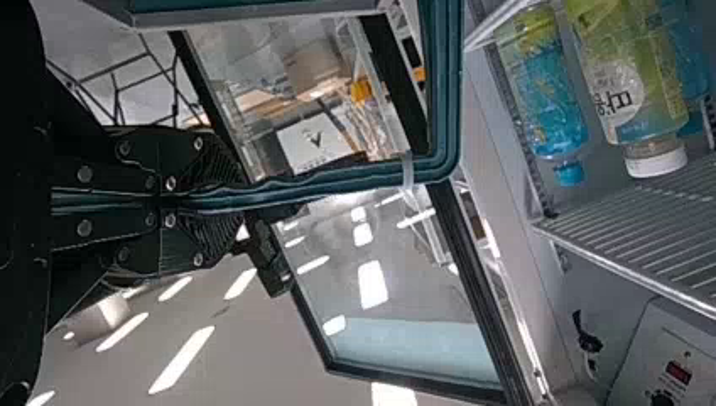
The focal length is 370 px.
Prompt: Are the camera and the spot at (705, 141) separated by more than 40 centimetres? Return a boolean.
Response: True

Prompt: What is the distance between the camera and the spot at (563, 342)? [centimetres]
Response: I'd estimate 60.5 centimetres.

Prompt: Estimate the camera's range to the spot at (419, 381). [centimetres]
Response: 79.0 centimetres, roughly.

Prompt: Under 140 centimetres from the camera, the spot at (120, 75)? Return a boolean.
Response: False

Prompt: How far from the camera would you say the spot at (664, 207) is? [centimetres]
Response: Depth: 45.9 centimetres.

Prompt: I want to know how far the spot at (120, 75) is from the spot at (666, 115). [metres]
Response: 3.094 metres or so.

